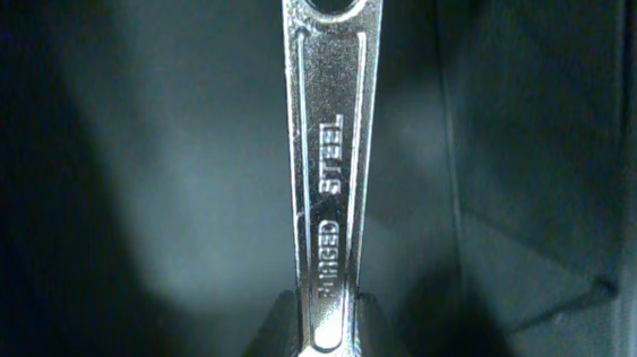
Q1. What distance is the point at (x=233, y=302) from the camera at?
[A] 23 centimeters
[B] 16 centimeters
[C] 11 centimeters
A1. B

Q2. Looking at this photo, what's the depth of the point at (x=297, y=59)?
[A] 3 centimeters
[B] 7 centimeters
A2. B

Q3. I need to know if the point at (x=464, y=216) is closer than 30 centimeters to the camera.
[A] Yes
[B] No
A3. A

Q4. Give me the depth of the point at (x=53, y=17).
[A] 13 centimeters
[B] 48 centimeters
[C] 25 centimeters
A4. A

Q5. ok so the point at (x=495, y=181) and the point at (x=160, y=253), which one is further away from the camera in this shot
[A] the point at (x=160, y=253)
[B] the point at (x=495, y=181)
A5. A

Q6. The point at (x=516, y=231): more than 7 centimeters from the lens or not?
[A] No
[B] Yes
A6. B

